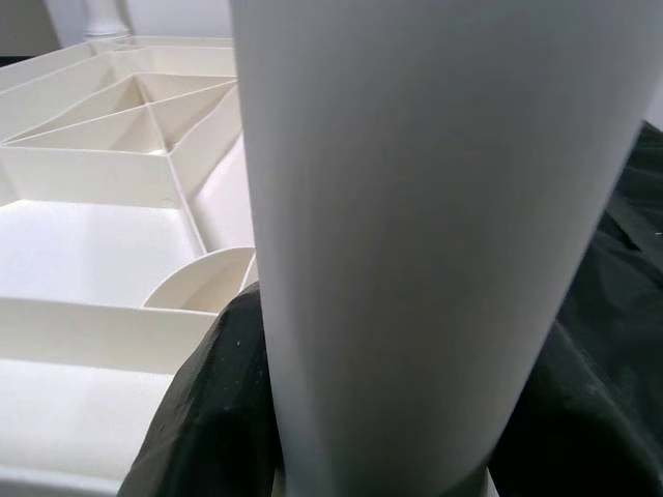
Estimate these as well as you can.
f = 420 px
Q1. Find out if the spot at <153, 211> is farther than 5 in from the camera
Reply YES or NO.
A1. YES.

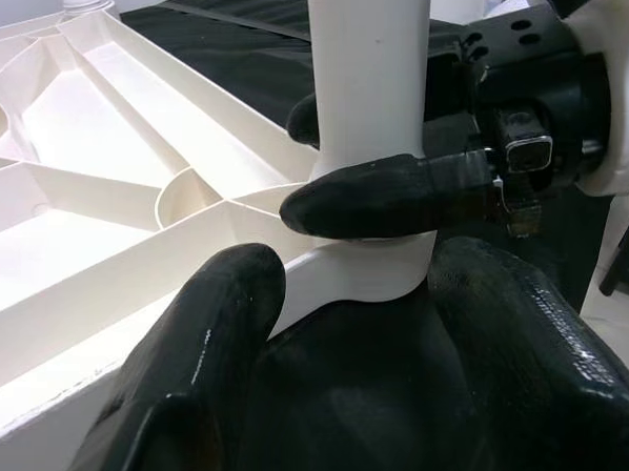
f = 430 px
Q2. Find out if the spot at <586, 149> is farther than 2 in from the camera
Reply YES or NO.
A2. YES.

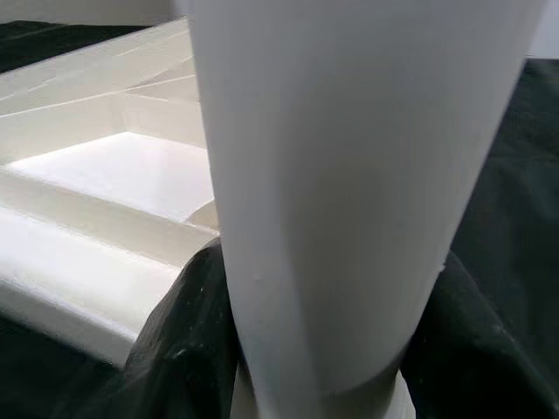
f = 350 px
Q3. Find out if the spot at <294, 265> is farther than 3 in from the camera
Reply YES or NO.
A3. NO.

